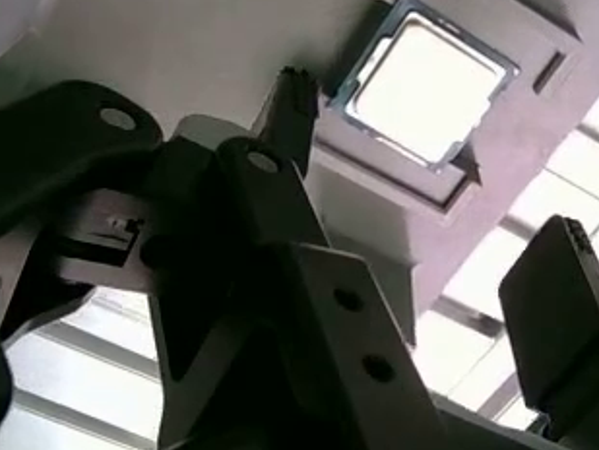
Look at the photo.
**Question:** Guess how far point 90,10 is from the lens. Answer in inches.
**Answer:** 8.2 inches

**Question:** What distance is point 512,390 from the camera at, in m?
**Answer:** 0.284 meters

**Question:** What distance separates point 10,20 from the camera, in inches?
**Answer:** 7.3 inches

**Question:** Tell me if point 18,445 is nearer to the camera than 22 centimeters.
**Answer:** No

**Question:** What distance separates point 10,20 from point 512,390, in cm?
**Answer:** 20.9 centimeters

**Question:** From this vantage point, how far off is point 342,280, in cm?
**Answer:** 9.2 centimeters

